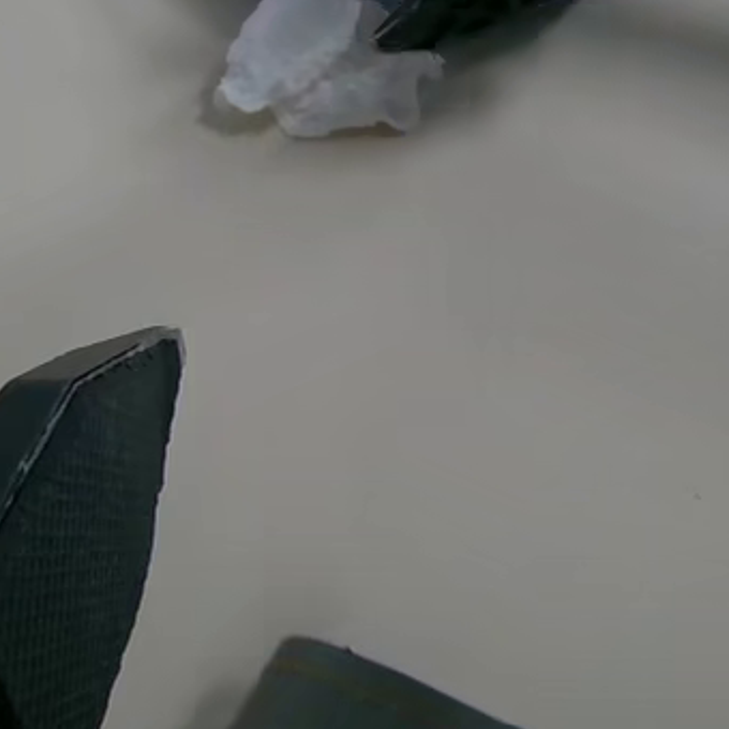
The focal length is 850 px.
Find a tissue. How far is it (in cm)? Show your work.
Location: (303, 63)
Edge pixels: (258, 9), (373, 125)
Size in the image = sqrt((373 - 258)^2 + (125 - 9)^2) = 163 px
Actual size ≈ 5.5 cm
Depth = focal length * actual size / size in the image = 850 * 5.5 / 163 = 28.7 cm
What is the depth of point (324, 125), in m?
0.28
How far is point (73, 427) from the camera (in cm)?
7.2
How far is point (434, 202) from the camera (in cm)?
26.2
